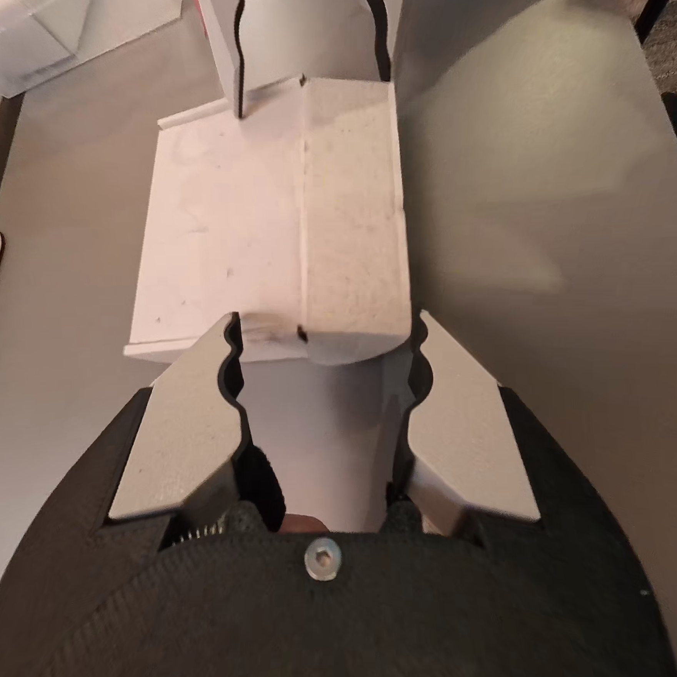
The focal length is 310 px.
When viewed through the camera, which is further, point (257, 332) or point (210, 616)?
point (257, 332)

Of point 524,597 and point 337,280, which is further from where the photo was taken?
point 337,280

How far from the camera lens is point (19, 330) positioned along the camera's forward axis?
0.894 ft

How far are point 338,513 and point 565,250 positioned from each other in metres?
0.187

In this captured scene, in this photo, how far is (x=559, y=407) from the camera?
6.12 inches

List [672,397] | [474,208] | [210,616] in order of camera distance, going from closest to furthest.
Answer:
[210,616] < [672,397] < [474,208]

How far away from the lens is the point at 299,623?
4.2 cm

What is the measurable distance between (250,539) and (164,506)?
2.1cm

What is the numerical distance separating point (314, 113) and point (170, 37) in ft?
0.933

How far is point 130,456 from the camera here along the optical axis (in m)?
0.067

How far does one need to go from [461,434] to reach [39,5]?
0.524 meters

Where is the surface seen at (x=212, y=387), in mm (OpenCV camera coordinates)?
(-36, 14, 87)

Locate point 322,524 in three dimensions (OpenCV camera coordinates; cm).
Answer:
(-1.0, 10.3, 16.9)

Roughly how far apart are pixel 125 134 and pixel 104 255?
0.432 feet

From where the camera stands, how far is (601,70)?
191 millimetres

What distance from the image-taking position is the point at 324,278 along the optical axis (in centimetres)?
14.7

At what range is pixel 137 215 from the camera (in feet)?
0.875

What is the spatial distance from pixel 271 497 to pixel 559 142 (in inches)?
10.45

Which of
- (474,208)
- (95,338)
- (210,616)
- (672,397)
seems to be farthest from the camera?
(95,338)

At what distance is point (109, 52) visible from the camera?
342mm

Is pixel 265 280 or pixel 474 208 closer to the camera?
pixel 265 280

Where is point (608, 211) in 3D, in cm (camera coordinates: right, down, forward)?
(14.2, -6.7, 17.1)

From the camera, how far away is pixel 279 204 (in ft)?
0.537
